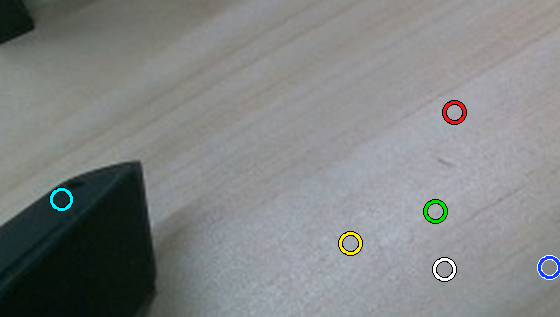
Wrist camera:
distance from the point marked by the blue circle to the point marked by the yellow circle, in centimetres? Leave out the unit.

4.4

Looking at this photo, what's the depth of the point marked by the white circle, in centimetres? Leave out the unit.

11.2

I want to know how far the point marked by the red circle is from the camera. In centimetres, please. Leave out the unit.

12.7

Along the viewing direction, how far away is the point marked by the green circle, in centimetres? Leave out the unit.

11.8

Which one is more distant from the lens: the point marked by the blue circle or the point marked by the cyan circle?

point marked by the blue circle

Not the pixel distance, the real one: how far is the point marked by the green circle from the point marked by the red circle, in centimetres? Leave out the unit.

2.7

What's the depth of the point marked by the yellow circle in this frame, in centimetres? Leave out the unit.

11.6

